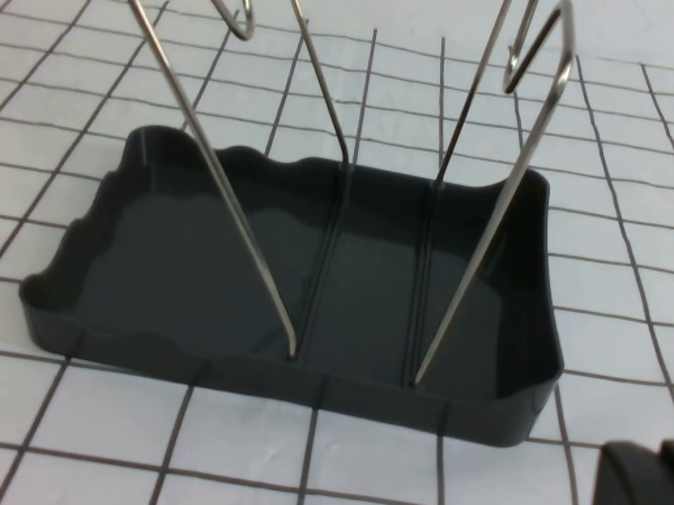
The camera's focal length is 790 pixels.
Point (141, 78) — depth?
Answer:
Looks like 50.1 centimeters.
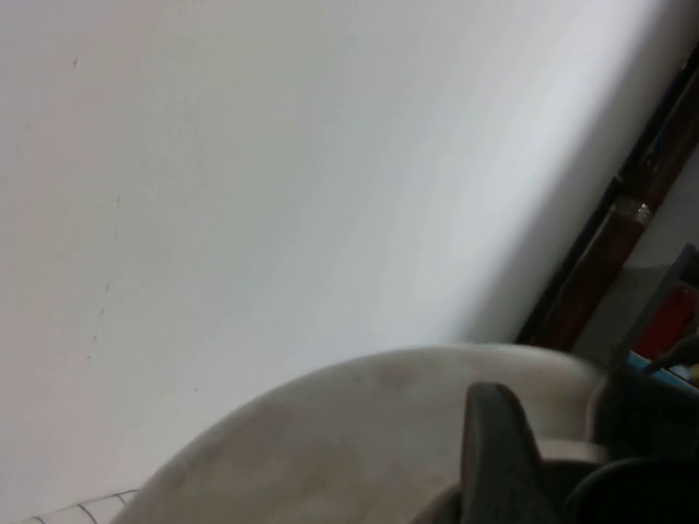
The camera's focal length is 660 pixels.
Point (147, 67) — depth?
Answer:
Looks like 38.3 centimeters.
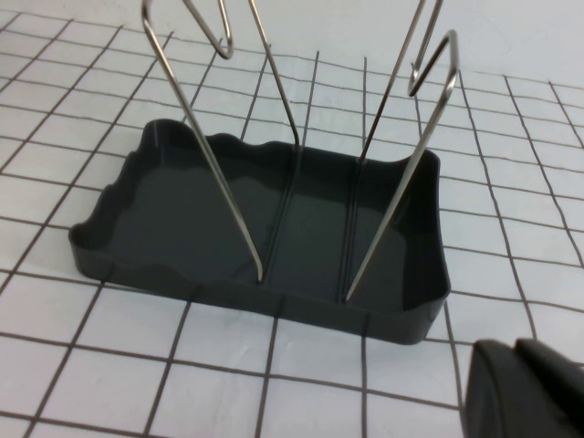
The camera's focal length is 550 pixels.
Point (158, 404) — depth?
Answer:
Looks like 28.0 centimeters.
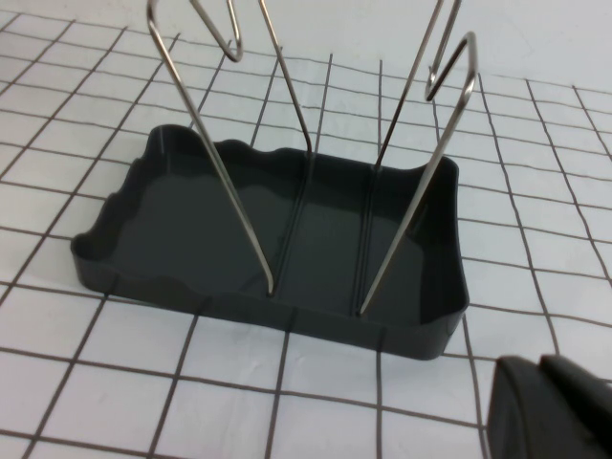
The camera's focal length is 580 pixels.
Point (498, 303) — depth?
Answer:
Looks like 37.3 centimeters.
